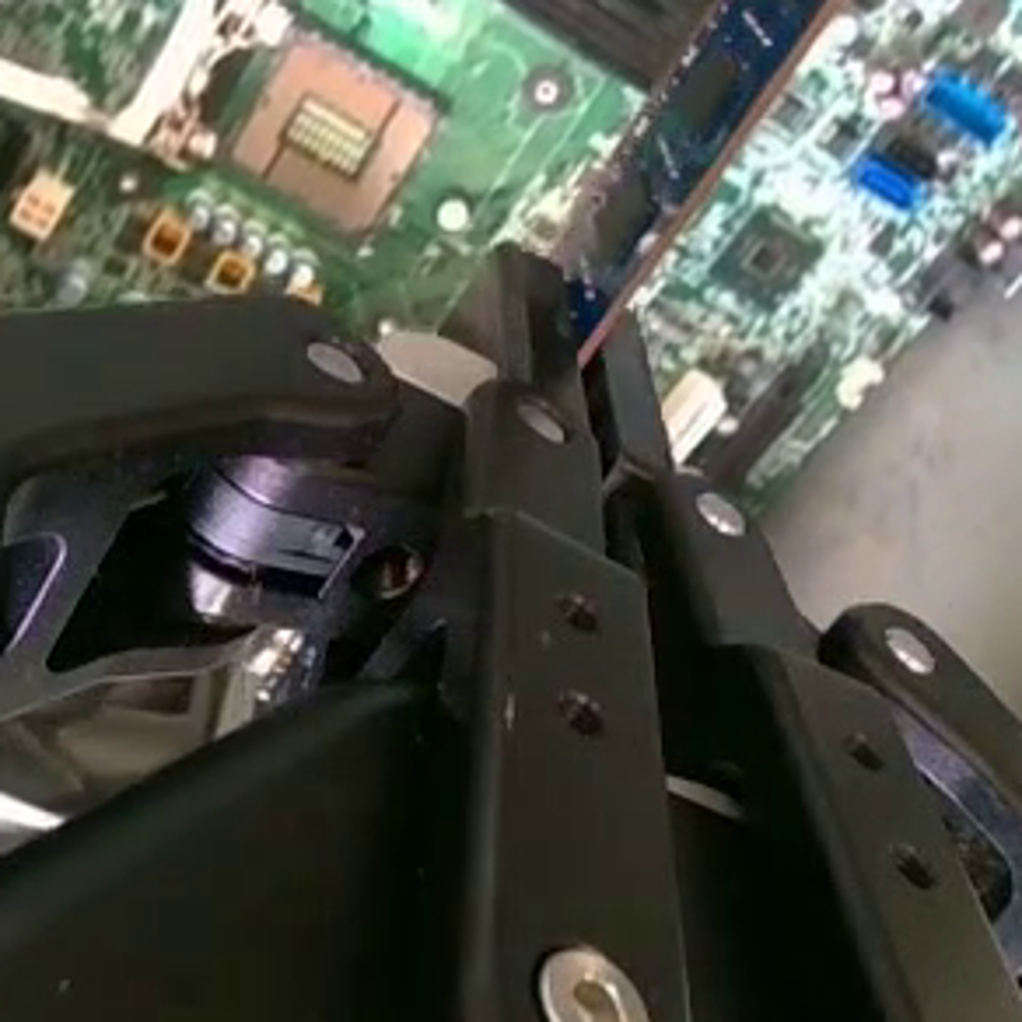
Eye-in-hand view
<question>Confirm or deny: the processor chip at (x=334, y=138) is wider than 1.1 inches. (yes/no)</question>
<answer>Yes</answer>
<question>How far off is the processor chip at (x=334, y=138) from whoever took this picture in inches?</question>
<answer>13.3</answer>
